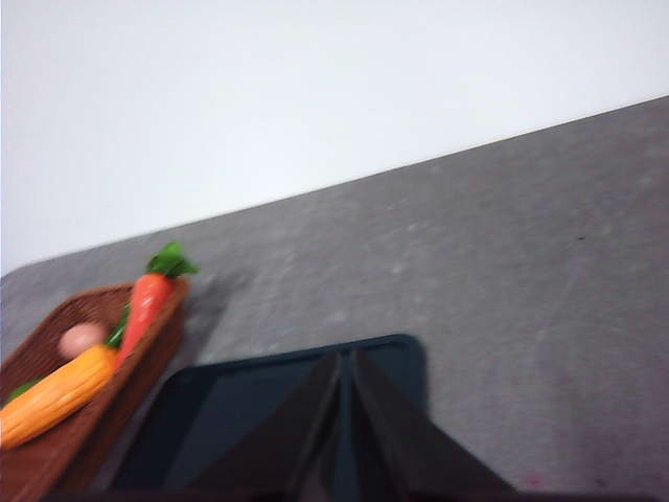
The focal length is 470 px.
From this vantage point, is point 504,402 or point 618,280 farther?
point 618,280

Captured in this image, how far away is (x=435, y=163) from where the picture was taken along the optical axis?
73.0cm

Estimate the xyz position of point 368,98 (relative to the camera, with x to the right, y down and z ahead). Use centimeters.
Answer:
(3.8, -22.5, 70.5)

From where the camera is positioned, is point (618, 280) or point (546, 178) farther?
point (546, 178)

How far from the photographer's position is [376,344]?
16.78 inches

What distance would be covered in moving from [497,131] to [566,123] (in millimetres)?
96

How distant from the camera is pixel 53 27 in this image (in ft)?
2.289

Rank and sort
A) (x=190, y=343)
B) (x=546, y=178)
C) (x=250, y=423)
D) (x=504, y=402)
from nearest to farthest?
(x=504, y=402) → (x=250, y=423) → (x=190, y=343) → (x=546, y=178)

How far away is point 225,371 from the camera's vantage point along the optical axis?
0.466m

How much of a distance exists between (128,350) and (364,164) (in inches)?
17.67

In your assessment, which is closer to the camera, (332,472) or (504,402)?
(332,472)

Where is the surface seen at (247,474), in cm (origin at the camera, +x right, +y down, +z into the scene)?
(-1.4, 3.3, 6.9)

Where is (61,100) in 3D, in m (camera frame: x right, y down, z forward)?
(-0.452, -0.239, 0.759)

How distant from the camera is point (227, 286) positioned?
62.2 cm

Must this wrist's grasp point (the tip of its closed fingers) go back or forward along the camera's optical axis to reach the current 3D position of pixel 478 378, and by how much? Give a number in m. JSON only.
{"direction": "forward", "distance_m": 0.247}

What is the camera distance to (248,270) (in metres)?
0.637

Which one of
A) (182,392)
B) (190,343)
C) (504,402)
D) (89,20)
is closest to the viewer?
(504,402)

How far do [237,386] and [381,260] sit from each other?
214 mm

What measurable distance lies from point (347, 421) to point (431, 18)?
534 mm

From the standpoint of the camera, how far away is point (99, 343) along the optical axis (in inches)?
21.38

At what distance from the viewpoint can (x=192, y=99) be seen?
2.411ft

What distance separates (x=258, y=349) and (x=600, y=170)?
44.4 cm

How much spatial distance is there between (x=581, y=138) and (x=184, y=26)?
22.71 inches

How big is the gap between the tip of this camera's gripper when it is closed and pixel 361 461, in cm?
2.8

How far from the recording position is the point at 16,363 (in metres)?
0.523

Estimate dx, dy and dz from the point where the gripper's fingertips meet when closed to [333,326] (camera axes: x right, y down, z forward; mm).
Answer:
(-10, 49, 355)

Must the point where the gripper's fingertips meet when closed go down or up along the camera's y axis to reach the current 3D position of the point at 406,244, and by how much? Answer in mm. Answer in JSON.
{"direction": "up", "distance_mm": 36}
